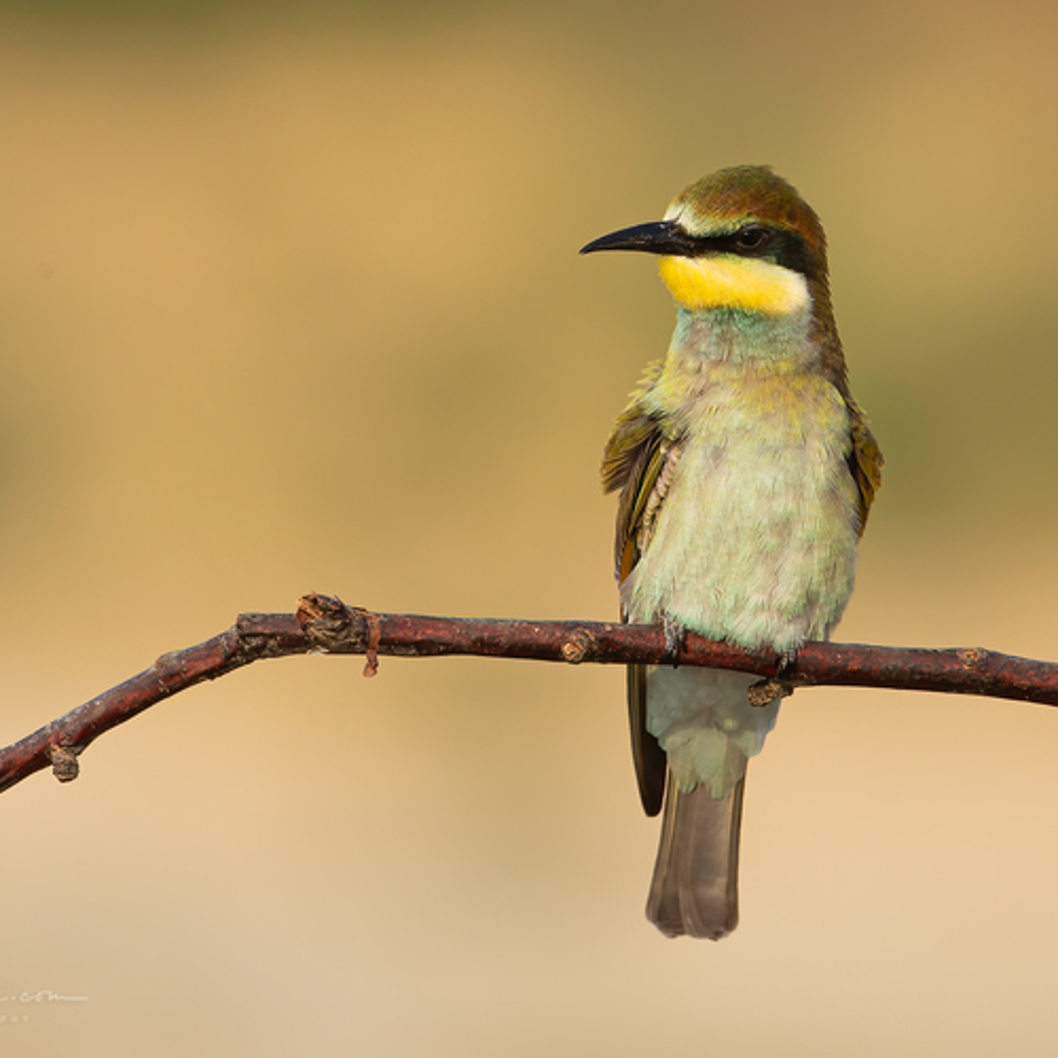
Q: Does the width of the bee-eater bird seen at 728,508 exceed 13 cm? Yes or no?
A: no
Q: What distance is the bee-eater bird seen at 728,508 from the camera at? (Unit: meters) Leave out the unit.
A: 0.570
